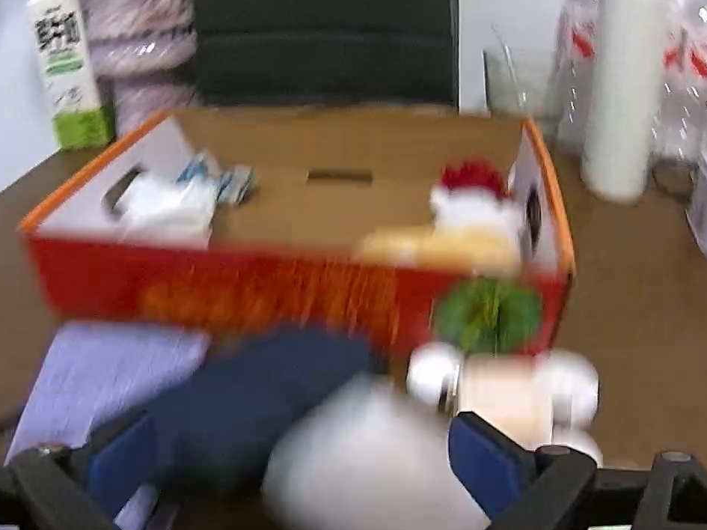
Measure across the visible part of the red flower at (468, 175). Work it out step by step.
True size ~ 5.1 cm
Opposite edges: (442, 171), (505, 181)
Apparent size = sqrt((505 - 442)**2 + (181 - 171)**2) = 64 px
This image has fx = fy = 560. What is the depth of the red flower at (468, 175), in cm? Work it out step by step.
Distance from the camera = focal length * true size / apparent size = 560 * 5.1 / 64 = 44.6 cm
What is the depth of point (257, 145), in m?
0.493
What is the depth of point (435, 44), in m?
0.444
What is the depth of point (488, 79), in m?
0.482
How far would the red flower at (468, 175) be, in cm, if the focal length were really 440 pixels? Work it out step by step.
Distance from the camera = focal length * true size / apparent size = 440 * 5.1 / 64 = 35.1 cm
